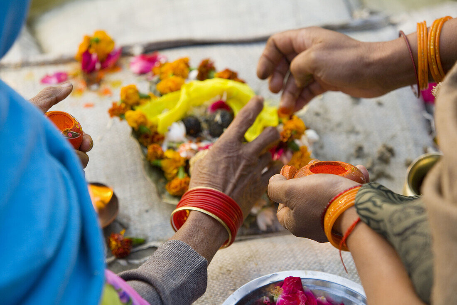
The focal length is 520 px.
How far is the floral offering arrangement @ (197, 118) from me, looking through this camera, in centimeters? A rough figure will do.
It's about 72 cm away.
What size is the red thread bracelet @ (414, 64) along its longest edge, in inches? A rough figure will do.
close to 3 in
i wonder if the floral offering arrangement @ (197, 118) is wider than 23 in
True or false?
false
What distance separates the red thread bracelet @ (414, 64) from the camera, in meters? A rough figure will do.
The camera is 0.59 m from the red thread bracelet @ (414, 64).
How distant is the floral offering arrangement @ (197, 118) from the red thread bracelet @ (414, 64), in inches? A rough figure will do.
11 in
